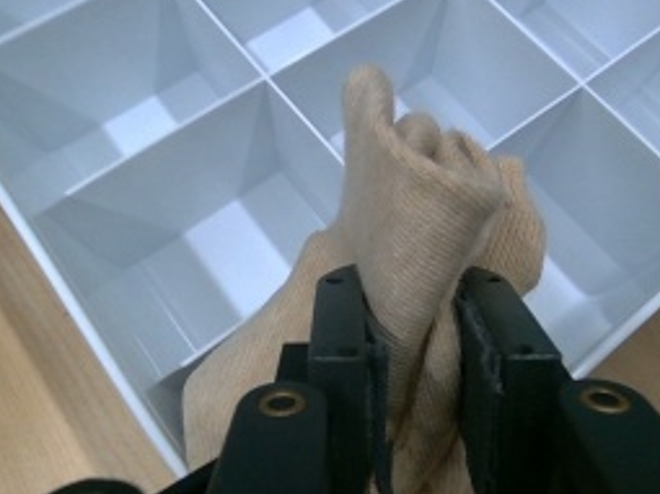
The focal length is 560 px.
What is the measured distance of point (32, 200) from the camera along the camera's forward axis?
0.521 ft

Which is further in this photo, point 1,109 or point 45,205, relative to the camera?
point 1,109

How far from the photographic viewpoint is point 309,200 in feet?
0.717

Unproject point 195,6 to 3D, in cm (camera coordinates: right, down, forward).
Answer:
(-4.5, -8.1, 19.5)

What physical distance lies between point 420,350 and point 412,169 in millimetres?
30

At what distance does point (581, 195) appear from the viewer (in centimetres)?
20.5

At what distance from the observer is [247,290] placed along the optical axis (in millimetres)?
210

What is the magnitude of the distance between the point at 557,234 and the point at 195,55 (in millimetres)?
162

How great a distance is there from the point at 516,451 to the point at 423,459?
0.024 m

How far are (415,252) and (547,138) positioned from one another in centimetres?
13.8

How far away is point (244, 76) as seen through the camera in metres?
0.194

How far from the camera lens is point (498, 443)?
7.3 cm

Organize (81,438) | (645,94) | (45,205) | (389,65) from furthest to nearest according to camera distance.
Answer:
(645,94)
(389,65)
(81,438)
(45,205)

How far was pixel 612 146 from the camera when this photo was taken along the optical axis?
180mm

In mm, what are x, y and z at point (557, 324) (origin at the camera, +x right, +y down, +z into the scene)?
(84, 29, 201)

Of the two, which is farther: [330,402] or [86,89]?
[86,89]

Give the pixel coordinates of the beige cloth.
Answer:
(430, 208)

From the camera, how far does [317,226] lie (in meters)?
0.218
